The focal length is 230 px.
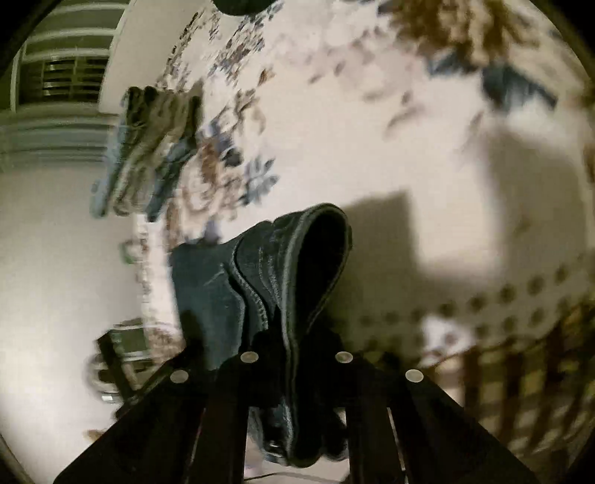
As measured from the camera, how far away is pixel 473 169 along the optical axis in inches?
3.62

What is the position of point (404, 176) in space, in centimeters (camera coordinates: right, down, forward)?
(6.6, -4.6, 12.3)

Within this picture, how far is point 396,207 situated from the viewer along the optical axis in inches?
5.06

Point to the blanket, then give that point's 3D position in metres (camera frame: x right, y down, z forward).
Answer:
(409, 130), at (0.072, -0.077, 0.117)

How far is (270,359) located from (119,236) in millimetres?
2277

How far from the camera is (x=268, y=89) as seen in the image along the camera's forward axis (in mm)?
215

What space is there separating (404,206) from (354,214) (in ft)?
0.119

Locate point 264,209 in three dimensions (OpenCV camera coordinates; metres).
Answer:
(-0.031, -0.040, 0.217)

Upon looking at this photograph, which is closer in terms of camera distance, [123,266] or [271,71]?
[271,71]

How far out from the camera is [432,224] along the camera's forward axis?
0.112 metres

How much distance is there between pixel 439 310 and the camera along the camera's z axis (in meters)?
0.109

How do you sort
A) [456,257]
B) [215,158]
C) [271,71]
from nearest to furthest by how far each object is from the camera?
[456,257]
[271,71]
[215,158]

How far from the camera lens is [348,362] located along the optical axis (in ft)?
0.255

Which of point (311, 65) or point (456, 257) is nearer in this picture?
point (456, 257)

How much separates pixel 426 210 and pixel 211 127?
35.1cm

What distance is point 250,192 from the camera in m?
0.234

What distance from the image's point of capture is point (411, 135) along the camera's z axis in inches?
4.59

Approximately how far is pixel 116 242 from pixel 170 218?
5.863 ft
